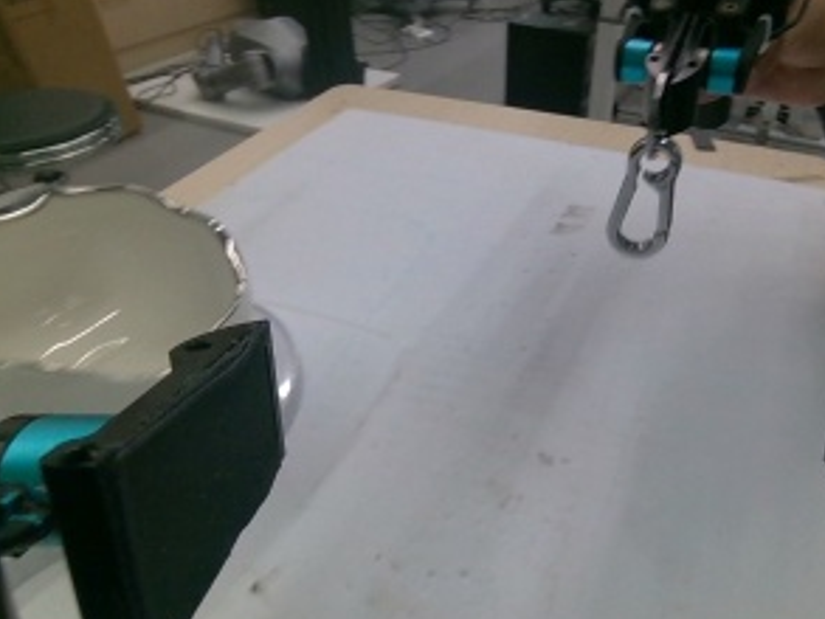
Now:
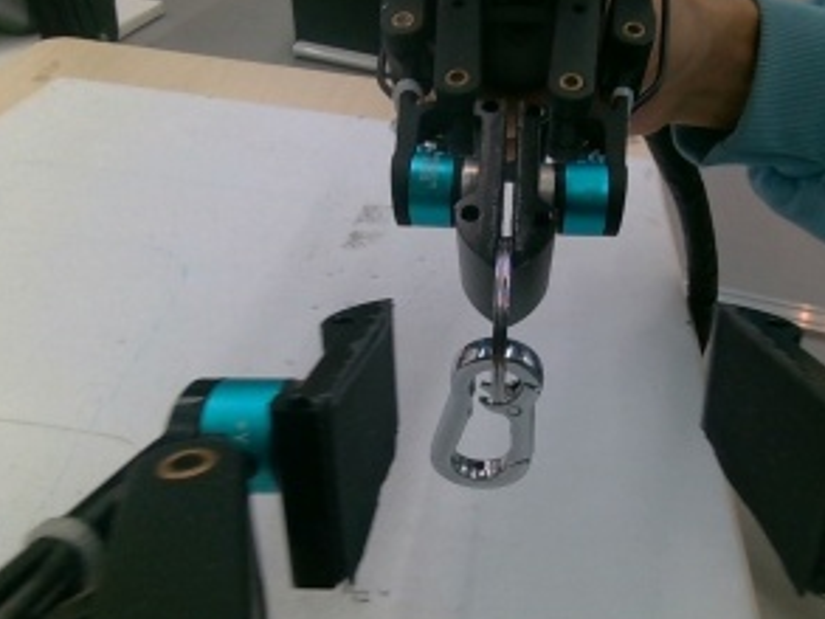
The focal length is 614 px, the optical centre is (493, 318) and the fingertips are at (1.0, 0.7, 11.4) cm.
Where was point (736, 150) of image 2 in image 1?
out of view
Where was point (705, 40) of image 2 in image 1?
out of view
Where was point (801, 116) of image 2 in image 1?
out of view
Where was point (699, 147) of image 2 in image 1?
out of view
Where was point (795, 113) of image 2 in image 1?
out of view
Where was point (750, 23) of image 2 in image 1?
out of view
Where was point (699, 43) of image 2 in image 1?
out of view
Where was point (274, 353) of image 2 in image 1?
[493, 296]
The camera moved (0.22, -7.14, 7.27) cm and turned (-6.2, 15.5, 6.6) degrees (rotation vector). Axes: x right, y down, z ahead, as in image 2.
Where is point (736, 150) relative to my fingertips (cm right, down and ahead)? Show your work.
Same point in image 1: out of view, so can't triangulate
Estimated depth ≈ 23.4 cm
Right of the camera = (x − centre x) × depth ÷ focal length = (736 − 493) × 23.4 ÷ 614 = 9.3 cm
Down from the camera = (y − centre y) × depth ÷ focal length = (150 − 318) × 23.4 ÷ 614 = -6.4 cm
Offset = (right, down, depth) − fingertips = (9.3, -6.4, 23.4) − (1.0, 0.7, 11.4) = (8.3, -7.1, 12.0) cm
Between the fingers? no
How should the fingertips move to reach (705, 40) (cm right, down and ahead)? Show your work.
Same point in image 1: out of view, so can't triangulate
Estimated depth ≈ 21.6 cm
Right of the camera = (x − centre x) × depth ÷ focal length = (705 − 493) × 21.6 ÷ 614 = 7.5 cm
Down from the camera = (y − centre y) × depth ÷ focal length = (40 − 318) × 21.6 ÷ 614 = -9.8 cm
Offset = (right, down, depth) − fingertips = (7.5, -9.8, 21.6) − (1.0, 0.7, 11.4) = (6.5, -10.5, 10.2) cm
Between the fingers? no
